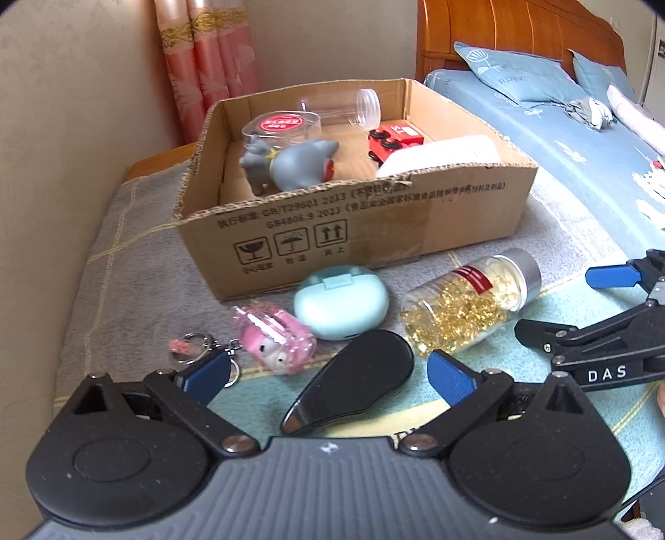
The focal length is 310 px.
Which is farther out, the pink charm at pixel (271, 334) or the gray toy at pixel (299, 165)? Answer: gray toy
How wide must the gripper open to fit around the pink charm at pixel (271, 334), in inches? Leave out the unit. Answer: 1.3
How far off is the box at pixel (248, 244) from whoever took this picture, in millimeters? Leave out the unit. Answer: 177
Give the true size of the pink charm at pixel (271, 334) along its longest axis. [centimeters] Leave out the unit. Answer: 5.4
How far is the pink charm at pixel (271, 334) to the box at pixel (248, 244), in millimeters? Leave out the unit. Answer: 54
